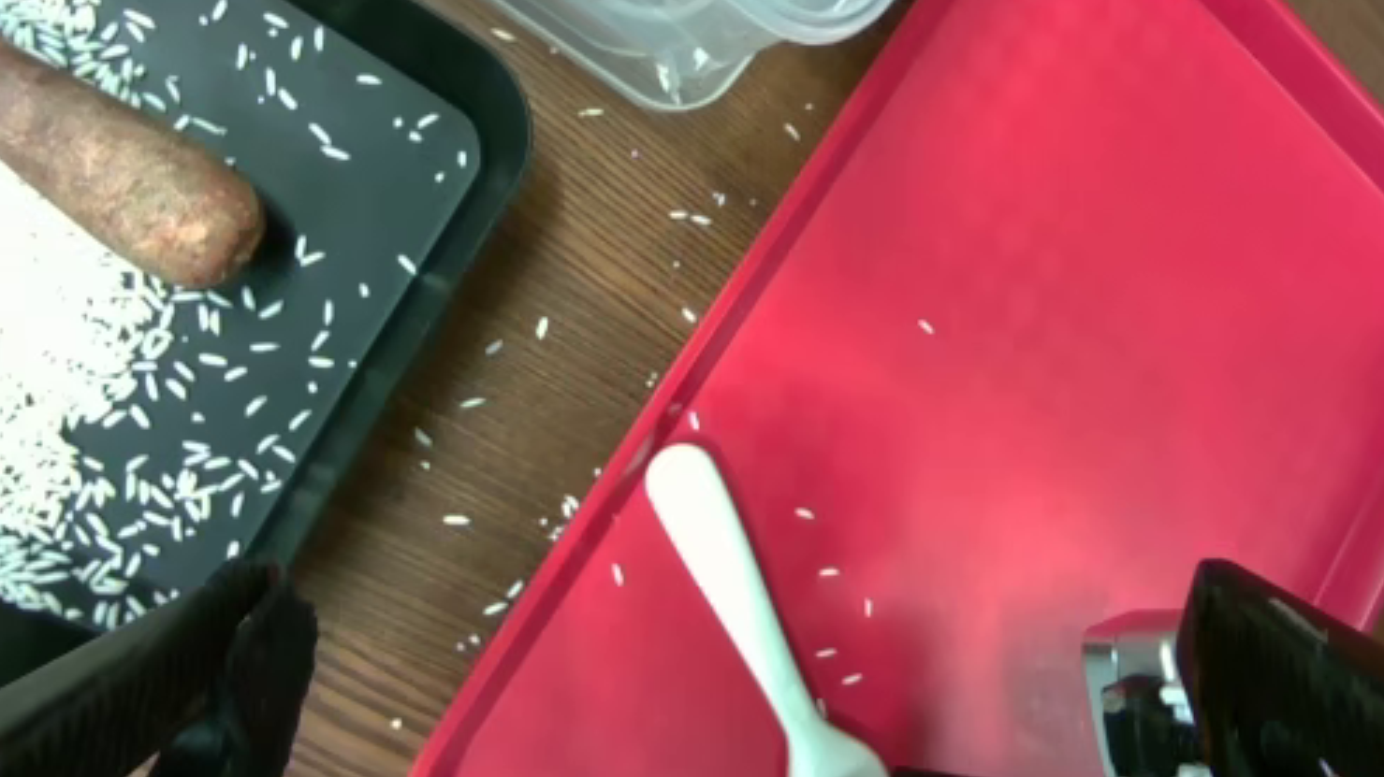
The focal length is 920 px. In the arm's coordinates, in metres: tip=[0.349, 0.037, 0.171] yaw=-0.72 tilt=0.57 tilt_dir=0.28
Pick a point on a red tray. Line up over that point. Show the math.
Red tray: at (1090, 352)
Going straight down, the gripper lands at: (537, 411)
Error right in the image ~ 0.196 m
Error up in the image ~ 0.016 m
Image right, in the arm's axes = (cos(yaw), sin(yaw)) = (cos(-0.72), sin(-0.72)) = (0.752, -0.659)
Image up, in the arm's axes = (-sin(yaw), cos(yaw)) = (0.659, 0.752)
Move = error right * image right + error up * image up = 0.196 * (0.752, -0.659) + 0.016 * (0.659, 0.752) = (0.158, -0.117) m
New position = tip + move = (0.349, 0.037) + (0.158, -0.117) = (0.507, -0.080) m
Distance to move = sqrt(0.158**2 + (-0.117)**2) = 0.197 m
Lined up before moving (within 0.02 m)? 0.197 >= 0.02, so no
